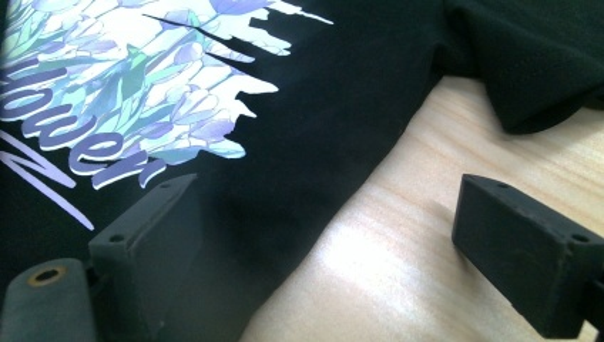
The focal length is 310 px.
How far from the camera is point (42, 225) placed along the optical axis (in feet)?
0.335

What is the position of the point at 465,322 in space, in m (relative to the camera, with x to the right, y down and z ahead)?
(0.048, 0.044, 0.089)

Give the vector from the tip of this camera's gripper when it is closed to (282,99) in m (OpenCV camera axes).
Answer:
(-0.016, -0.036, 0.015)

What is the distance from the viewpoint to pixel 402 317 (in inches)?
3.54

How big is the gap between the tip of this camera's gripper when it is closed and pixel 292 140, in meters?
0.022

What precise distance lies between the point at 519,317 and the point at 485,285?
0.012 m

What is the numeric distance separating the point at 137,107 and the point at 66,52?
5.3 cm

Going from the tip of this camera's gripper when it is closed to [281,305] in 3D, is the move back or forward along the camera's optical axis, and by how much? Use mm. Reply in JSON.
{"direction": "back", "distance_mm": 21}

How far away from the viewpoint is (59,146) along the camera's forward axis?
0.117 meters

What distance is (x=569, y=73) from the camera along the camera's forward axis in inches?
4.33

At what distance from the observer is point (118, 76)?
13.5 cm

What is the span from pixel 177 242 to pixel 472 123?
0.116 meters

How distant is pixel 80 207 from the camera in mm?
105

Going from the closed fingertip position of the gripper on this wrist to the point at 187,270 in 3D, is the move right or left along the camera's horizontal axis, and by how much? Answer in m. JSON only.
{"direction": "left", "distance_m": 0.038}

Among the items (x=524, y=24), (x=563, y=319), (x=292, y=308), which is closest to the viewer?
(x=563, y=319)

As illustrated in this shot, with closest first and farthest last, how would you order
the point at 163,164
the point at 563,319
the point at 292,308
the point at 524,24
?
1. the point at 563,319
2. the point at 292,308
3. the point at 163,164
4. the point at 524,24

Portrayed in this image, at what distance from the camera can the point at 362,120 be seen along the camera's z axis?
0.393ft

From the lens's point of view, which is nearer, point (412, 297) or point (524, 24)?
point (412, 297)

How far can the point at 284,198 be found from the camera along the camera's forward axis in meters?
0.105

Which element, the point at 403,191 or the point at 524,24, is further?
the point at 524,24

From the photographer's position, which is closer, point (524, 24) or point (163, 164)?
point (163, 164)

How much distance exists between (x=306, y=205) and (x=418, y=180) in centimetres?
4.2

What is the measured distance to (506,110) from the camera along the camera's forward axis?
12.0cm

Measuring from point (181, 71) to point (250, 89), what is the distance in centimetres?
3.3

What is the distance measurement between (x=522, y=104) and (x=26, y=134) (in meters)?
0.190

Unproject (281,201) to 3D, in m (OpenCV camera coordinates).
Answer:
(-0.007, 0.010, 0.104)

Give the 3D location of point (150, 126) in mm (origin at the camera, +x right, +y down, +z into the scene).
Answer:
(-60, -18, 122)
